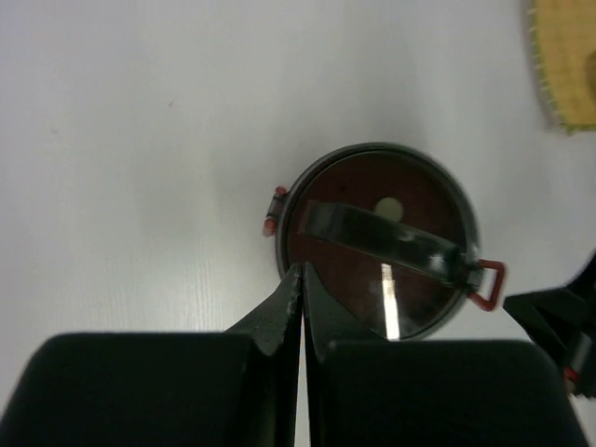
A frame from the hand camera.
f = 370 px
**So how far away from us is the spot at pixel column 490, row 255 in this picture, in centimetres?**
45

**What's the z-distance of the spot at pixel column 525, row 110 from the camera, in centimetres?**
46

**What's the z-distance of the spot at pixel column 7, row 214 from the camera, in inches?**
15

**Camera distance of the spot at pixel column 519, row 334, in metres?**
0.44

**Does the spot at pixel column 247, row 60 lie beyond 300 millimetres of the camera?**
yep

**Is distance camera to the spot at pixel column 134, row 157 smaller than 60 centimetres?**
yep

